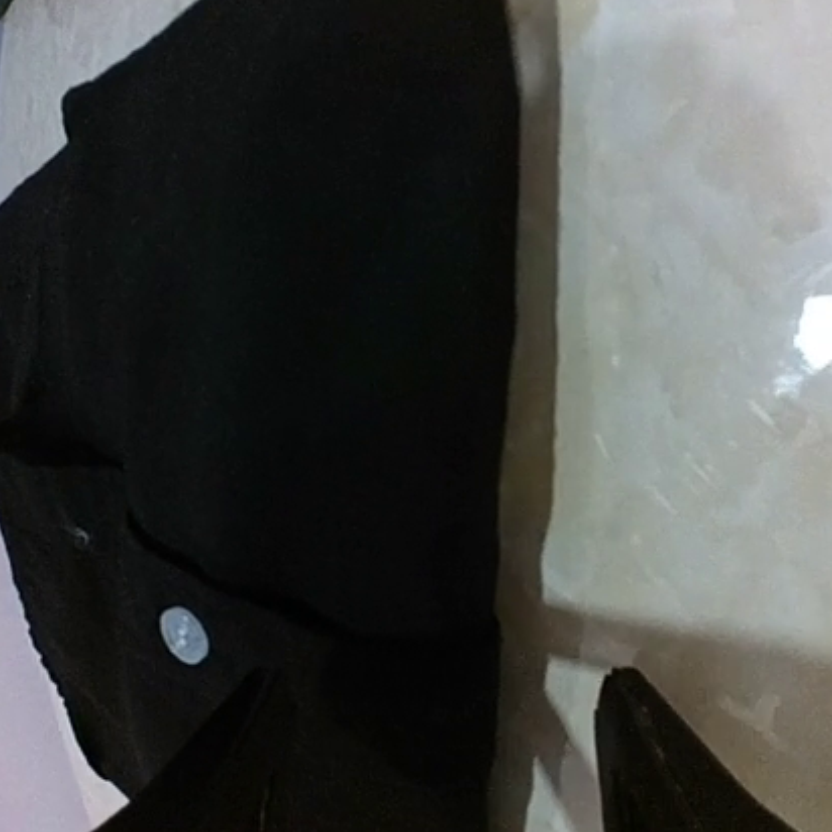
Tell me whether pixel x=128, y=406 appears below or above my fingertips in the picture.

above

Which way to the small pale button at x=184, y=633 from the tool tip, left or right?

left

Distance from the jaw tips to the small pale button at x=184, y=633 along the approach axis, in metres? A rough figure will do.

0.02

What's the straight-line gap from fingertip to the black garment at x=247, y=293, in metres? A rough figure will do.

0.07

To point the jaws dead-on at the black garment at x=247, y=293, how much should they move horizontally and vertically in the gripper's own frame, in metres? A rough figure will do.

left: 0.03; up: 0.05

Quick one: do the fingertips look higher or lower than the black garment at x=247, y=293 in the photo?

lower

